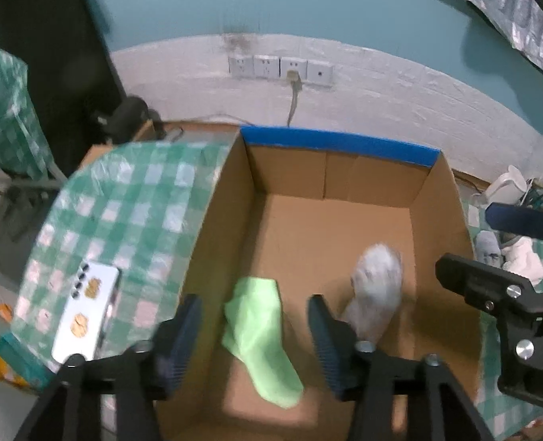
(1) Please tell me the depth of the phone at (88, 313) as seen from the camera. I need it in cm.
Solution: 23.6 cm
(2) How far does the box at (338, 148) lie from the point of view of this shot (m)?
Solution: 0.244 m
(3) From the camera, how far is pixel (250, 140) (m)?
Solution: 0.257 m
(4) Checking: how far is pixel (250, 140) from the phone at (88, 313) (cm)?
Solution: 29.9 cm
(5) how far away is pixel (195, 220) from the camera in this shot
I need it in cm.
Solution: 31.8 cm
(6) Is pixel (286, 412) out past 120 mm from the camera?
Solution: yes
